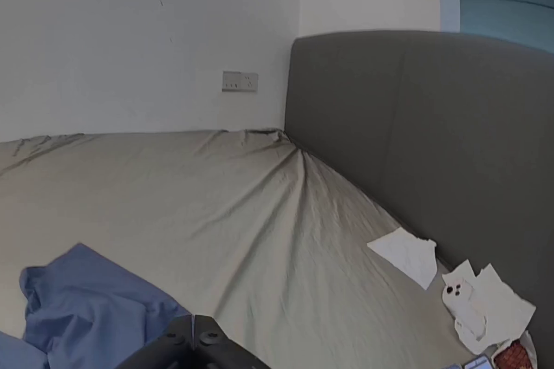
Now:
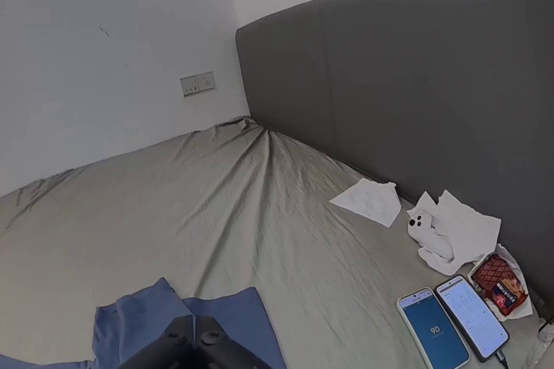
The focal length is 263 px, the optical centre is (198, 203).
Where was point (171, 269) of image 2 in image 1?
[182, 278]
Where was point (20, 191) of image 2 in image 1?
[22, 142]
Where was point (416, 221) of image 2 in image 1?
[454, 290]
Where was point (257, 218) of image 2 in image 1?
[289, 244]
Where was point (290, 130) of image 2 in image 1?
[327, 156]
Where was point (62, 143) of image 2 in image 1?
[80, 104]
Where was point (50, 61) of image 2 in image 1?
[92, 15]
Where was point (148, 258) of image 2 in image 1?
[153, 259]
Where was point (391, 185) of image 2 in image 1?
[431, 243]
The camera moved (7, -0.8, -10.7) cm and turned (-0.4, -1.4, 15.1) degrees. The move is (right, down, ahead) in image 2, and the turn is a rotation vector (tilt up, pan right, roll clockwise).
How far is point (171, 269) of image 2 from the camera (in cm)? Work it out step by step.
Match in image 1: (182, 278)
Lens distortion: small
Corrected for the turn = (182, 278) rotated by (0.4, 1.4, -15.1) degrees = (208, 277)
Shift in x = 208 - 171 = 37 px
Pixels from centre = 208 - 198 = 10 px
Depth = (focal length * move right - pixels from centre * move ahead) / shift = (263 * 7 - 10 * (-10.7)) / 37 = (1841 - (-107)) / 37 = 1948 / 37 = 52.6 cm
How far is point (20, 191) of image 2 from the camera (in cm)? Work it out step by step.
Match in image 1: (22, 142)
Lens distortion: too large to triangulate
Depth by eye ≈ 125.9 cm
